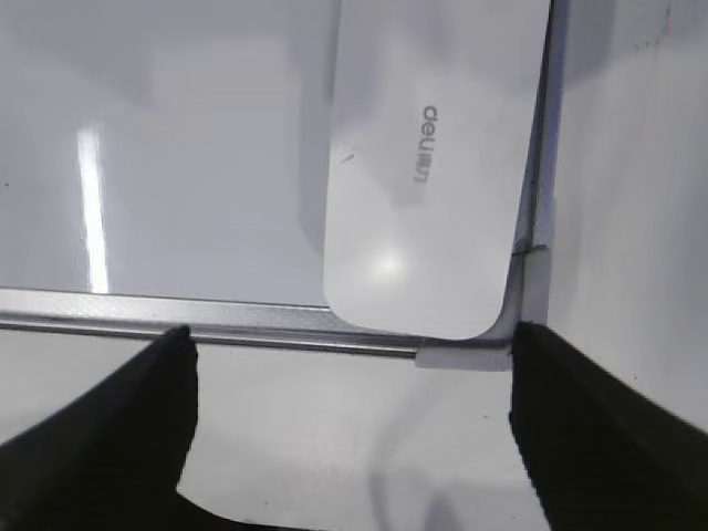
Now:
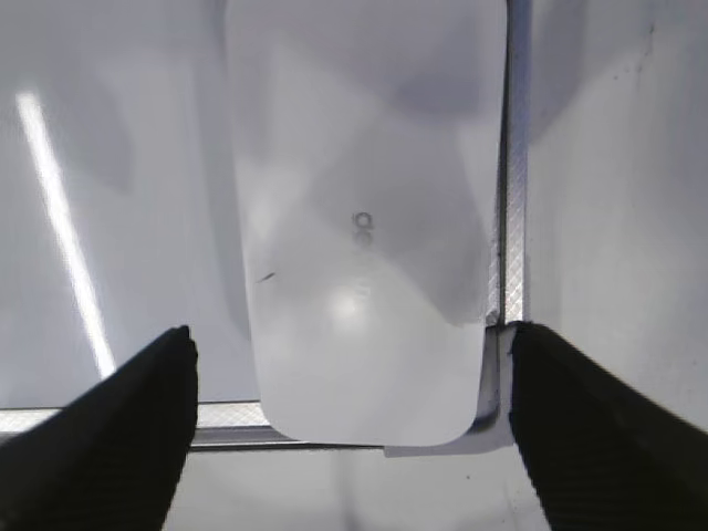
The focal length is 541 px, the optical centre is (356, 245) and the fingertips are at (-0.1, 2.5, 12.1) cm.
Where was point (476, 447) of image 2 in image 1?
[496, 364]
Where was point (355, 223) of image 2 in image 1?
[424, 115]
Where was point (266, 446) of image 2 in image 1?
[317, 347]
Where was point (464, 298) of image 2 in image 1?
[500, 206]
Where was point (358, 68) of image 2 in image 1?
out of view
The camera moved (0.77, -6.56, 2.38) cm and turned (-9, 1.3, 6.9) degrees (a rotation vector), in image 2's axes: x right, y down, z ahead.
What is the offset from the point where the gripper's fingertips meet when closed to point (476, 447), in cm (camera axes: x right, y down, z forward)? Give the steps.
In image 1: (496, 364)
Lens distortion: small
Without the rotation = (496, 364) rotated by (9, -1.3, -6.9) degrees = (488, 261)
Shift in y = 261 - 447 = -186 px
Pixels from centre = 261 - 245 = 16 px
Depth = (focal length * move down - pixels from centre * move ahead) / shift = (541 * (-6.56) - 16 * 2.38) / (-186) = (-3548.96 - 38.08) / (-186) = -3587.04 / (-186) = 19.3 cm
Right of the camera = (x - centre x) * depth / focal length = (476 - 356) * 19.3 / 541 = 4.3 cm
Down from the camera = (y - centre y) * depth / focal length = (447 - 245) * 19.3 / 541 = 7.2 cm
Offset = (right, down, depth) - fingertips = (4.3, 7.2, 19.3) - (-0.1, 2.5, 12.1) = (4.4, 4.7, 7.2) cm
Would the fingertips close on that exact spot? no
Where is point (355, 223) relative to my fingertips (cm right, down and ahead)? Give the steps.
In image 1: (424, 115)
Lens distortion: small
Without the rotation = (424, 115) rotated by (9, -1.3, -6.9) degrees = (393, 14)
Shift in y = 14 - 223 = -209 px
Pixels from centre = 14 - 245 = -231 px
Depth = (focal length * move down - pixels from centre * move ahead) / shift = (541 * (-6.56) - (-231) * 2.38) / (-209) = (-3548.96 - (-549.78)) / (-209) = -2999.18 / (-209) = 14.4 cm
Right of the camera = (x - centre x) * depth / focal length = (355 - 356) * 14.4 / 541 = 0.0 cm
Down from the camera = (y - centre y) * depth / focal length = (223 - 245) * 14.4 / 541 = -0.6 cm
Offset = (right, down, depth) - fingertips = (0.0, -0.6, 14.4) - (-0.1, 2.5, 12.1) = (0.1, -3.1, 2.3) cm
Would the fingertips close on that exact spot? no
